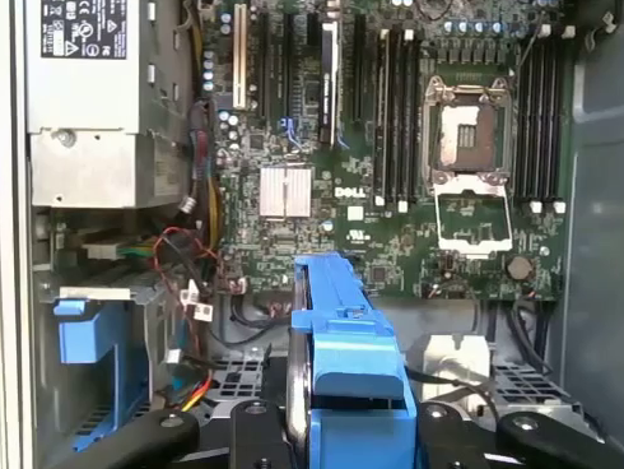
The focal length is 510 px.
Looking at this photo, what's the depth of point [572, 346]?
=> 44.9 cm
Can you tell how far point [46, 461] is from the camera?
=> 32.0 cm
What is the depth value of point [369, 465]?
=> 10.5 cm
